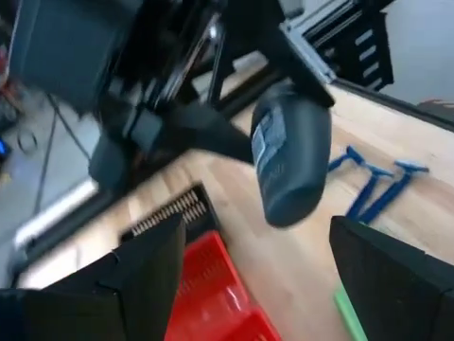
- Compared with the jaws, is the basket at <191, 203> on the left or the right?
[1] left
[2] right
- [1]
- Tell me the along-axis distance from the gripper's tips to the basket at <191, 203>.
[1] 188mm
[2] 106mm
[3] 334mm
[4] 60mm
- [3]
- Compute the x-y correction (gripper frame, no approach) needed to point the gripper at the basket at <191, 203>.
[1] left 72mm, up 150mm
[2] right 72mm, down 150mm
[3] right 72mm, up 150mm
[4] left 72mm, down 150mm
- [4]
